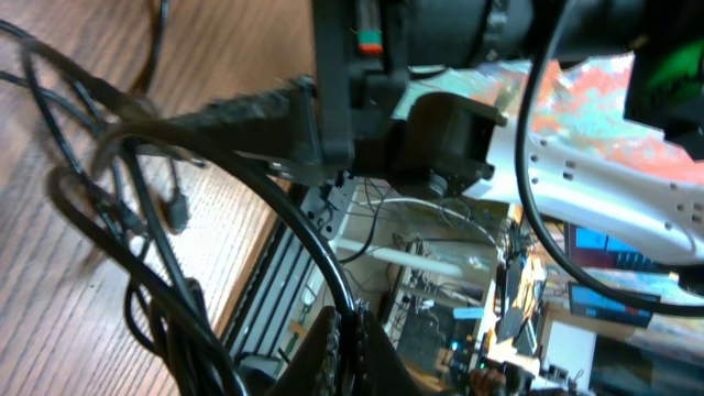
**Is the spot at pixel [208, 120] or is the spot at pixel [120, 298] the farther one from the camera? Answer in a sentence.**
Between the spot at pixel [208, 120] and the spot at pixel [120, 298], the one lying at greater depth is the spot at pixel [120, 298].

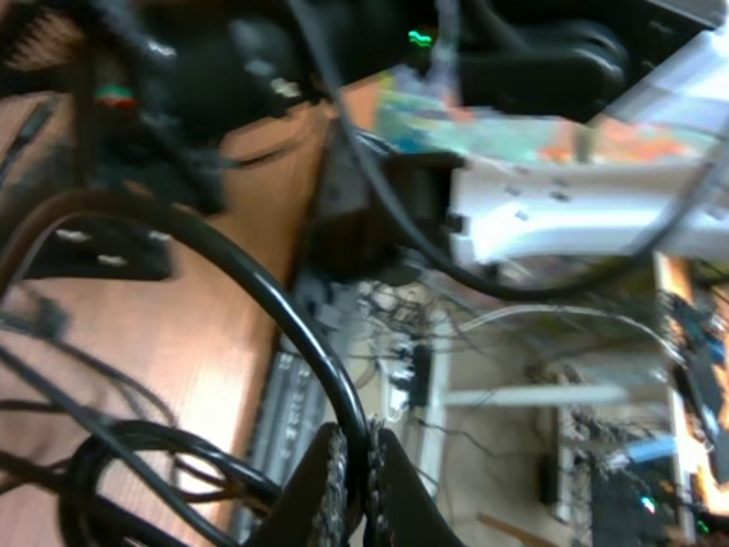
**Is the spot at pixel [479, 444] or is the spot at pixel [202, 277] the farther one from the camera? Answer in a sentence.**
Between the spot at pixel [479, 444] and the spot at pixel [202, 277], the one lying at greater depth is the spot at pixel [479, 444].

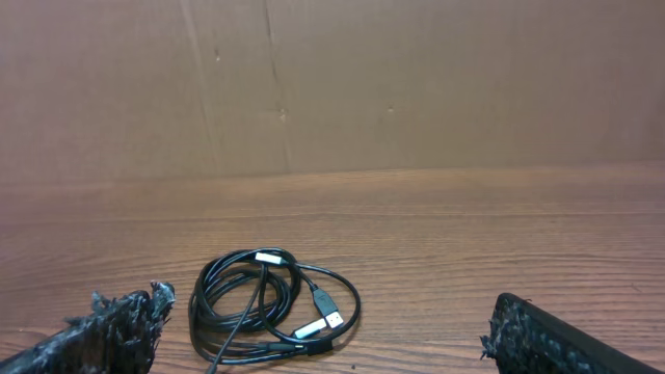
**Is the spot at pixel [37, 78] or is the spot at pixel [299, 358] the farther one from the camera? Answer in a sentence.**
Between the spot at pixel [37, 78] and the spot at pixel [299, 358], the one lying at greater depth is the spot at pixel [37, 78].

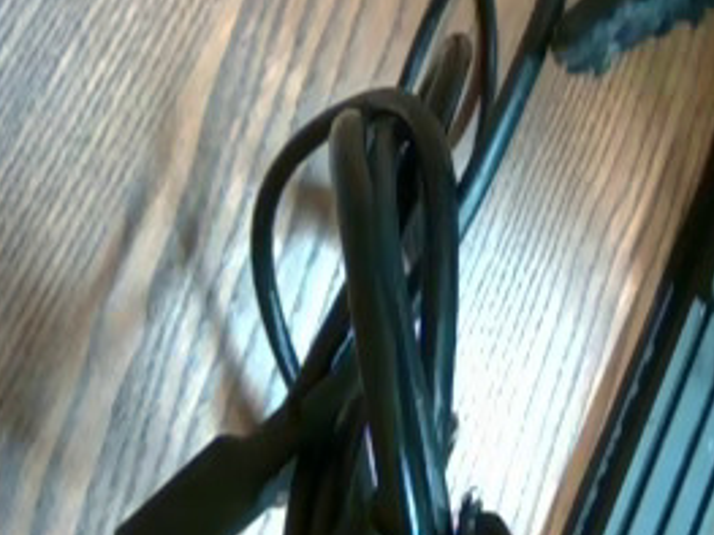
**Is the spot at pixel [479, 422] or is the spot at pixel [373, 264] the farther one from the camera? Answer in a sentence.**
Between the spot at pixel [479, 422] and the spot at pixel [373, 264], the one lying at greater depth is the spot at pixel [479, 422].

